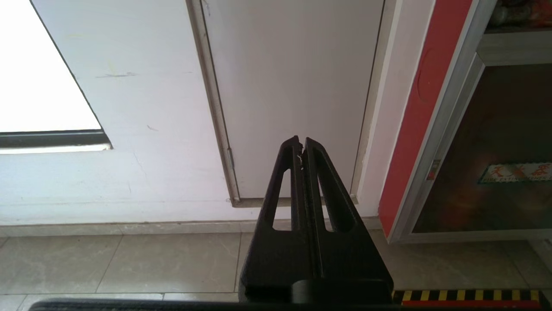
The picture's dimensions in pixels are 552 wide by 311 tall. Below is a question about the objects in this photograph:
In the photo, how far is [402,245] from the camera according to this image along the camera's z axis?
50.25 inches

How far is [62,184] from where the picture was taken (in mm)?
1227

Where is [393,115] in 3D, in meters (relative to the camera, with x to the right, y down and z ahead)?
(0.403, -0.143, 0.956)

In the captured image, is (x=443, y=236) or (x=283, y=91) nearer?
(x=283, y=91)

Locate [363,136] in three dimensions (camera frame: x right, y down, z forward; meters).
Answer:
(0.332, -0.079, 1.063)

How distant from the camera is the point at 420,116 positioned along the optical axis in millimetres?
836

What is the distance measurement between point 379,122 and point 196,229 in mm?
975

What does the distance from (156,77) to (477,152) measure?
101.3 centimetres

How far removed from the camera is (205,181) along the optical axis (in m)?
1.190

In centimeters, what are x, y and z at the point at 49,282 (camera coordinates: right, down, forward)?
(-104.6, 58.4, 128.7)

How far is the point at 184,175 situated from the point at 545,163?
125.5 cm

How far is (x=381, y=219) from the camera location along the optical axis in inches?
47.76

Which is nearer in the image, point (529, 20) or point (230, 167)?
point (529, 20)

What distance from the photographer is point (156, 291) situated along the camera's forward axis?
120.6 cm

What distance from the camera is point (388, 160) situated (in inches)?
42.65

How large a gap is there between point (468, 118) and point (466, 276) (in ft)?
2.553

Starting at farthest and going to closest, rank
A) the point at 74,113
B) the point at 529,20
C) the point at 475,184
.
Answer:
the point at 74,113
the point at 475,184
the point at 529,20

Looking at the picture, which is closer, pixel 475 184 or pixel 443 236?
pixel 475 184

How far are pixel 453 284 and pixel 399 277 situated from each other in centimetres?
21.1

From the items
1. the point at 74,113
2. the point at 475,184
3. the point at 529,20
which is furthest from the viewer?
the point at 74,113

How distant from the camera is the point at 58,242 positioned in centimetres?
144.1

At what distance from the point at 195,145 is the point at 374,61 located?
0.691 meters

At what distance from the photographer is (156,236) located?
1394mm
